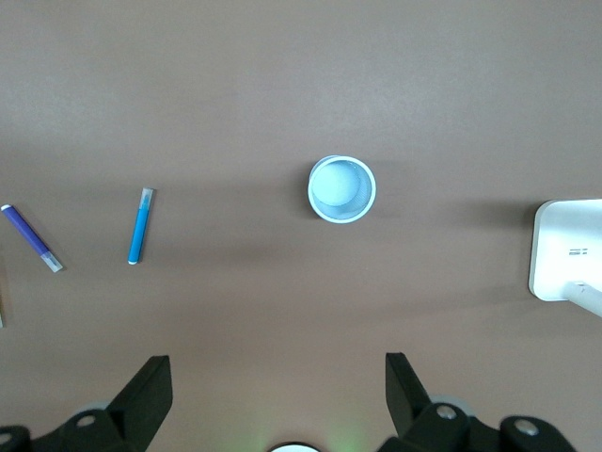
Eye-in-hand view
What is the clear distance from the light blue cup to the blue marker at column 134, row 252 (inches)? roughly 9.7 in
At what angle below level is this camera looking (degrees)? roughly 77°
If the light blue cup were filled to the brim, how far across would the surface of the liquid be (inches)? roughly 3.2 in
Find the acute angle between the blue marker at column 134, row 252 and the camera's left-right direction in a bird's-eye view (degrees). roughly 74°
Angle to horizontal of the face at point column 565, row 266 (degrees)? roughly 2°
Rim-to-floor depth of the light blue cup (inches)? roughly 3.4 in
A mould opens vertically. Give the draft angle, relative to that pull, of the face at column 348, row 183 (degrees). roughly 84°
